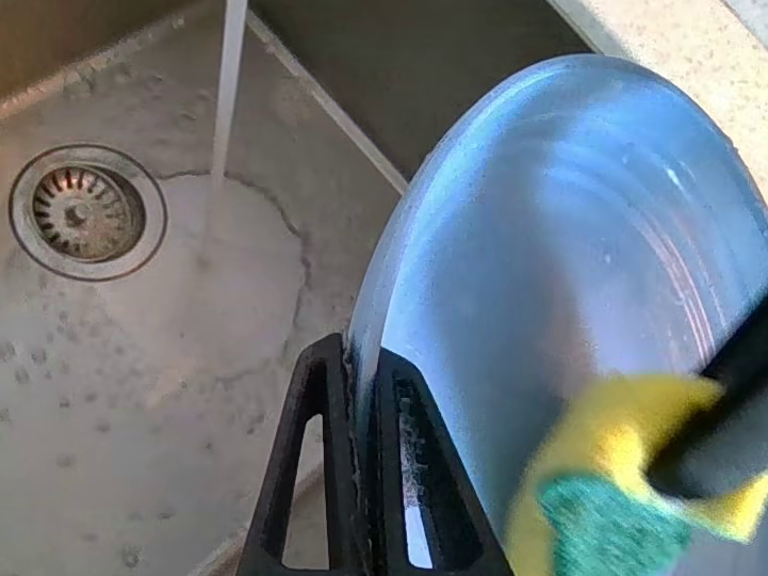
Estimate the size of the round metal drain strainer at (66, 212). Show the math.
Physical size ≈ 11.3 cm
Endpoints: (11, 212), (164, 212)
Size in pixels = 164 − 11 = 153 px
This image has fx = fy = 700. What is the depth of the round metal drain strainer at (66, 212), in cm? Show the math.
Distance from the camera = focal length × physical size ÷ size in pixels = 700 × 11.3 ÷ 153 = 51.7 cm
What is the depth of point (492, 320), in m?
0.199
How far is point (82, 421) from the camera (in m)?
0.477
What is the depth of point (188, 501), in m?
0.483
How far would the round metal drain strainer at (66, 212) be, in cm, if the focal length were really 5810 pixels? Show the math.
Distance from the camera = focal length × physical size ÷ size in pixels = 5810 × 11.3 ÷ 153 = 429.1 cm
